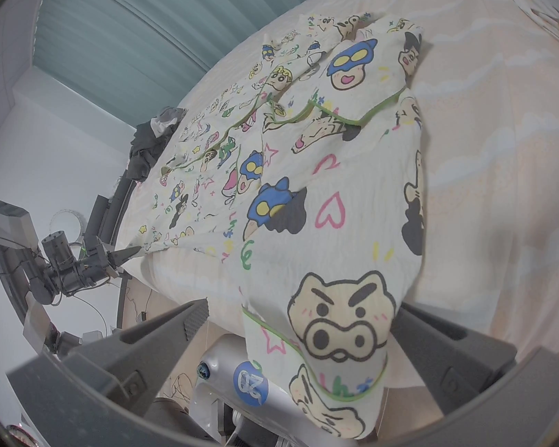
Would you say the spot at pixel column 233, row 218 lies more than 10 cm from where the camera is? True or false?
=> true
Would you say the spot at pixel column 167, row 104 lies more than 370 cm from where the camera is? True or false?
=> false
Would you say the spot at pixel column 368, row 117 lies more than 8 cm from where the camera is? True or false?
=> true
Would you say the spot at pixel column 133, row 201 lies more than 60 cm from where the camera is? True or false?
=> true
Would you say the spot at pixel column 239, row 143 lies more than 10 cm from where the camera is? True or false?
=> true
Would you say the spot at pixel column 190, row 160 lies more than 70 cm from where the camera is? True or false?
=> false
